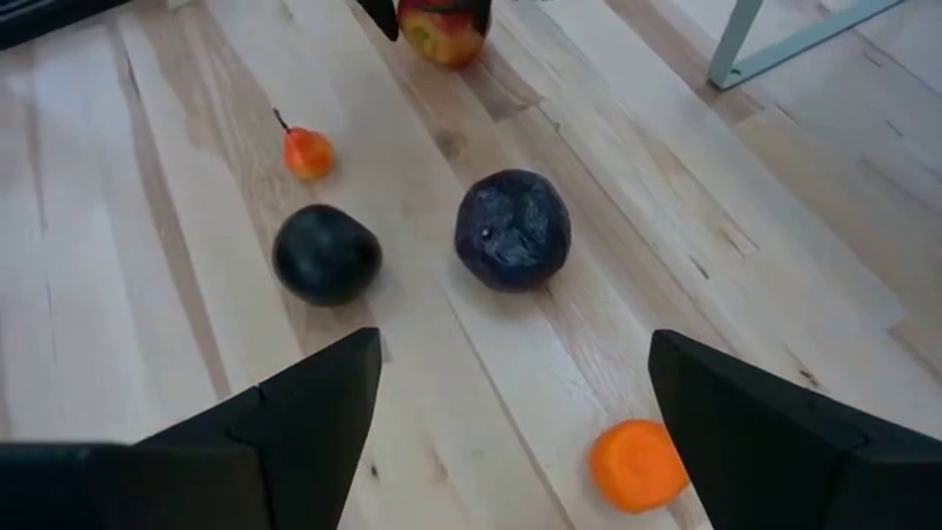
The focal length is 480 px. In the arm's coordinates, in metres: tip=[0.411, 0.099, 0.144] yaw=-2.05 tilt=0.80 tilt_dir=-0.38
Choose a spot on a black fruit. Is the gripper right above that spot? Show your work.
Black fruit: at (326, 253)
Where the gripper would land: (523, 430)
Offset right in the image ≈ -0.098 m
Offset up in the image ≈ 0.081 m
Image right, in the arm's axes = (cos(yaw), sin(yaw)) = (cos(-2.05), sin(-2.05)) = (-0.461, -0.887)
Image up, in the arm's axes = (-sin(yaw), cos(yaw)) = (0.887, -0.461)
Move = offset right × image right + offset up × image up = -0.098 × (-0.461, -0.887) + 0.081 × (0.887, -0.461) = (0.117, 0.050) m
New position = tip + move = (0.411, 0.099) + (0.117, 0.050) = (0.528, 0.149) m
Distance to move = √(0.117² + 0.050²) = 0.127 m
Lined up (within 0.02 m)? 0.127 ≥ 0.02, so no
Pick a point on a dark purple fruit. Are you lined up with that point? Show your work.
Dark purple fruit: at (512, 228)
Where the gripper would land: (523, 430)
Offset right in the image ≈ -0.002 m
Offset up in the image ≈ 0.089 m
Image right, in the arm's axes = (cos(yaw), sin(yaw)) = (cos(-2.05), sin(-2.05)) = (-0.461, -0.887)
Image up, in the arm's axes = (-sin(yaw), cos(yaw)) = (0.887, -0.461)
Move = offset right × image right + offset up × image up = -0.002 × (-0.461, -0.887) + 0.089 × (0.887, -0.461) = (0.080, -0.039) m
New position = tip + move = (0.411, 0.099) + (0.080, -0.039) = (0.491, 0.060) m
Distance to move = √(0.080² + (-0.039)²) = 0.089 m
Lined up (within 0.02 m)? 0.089 ≥ 0.02, so no
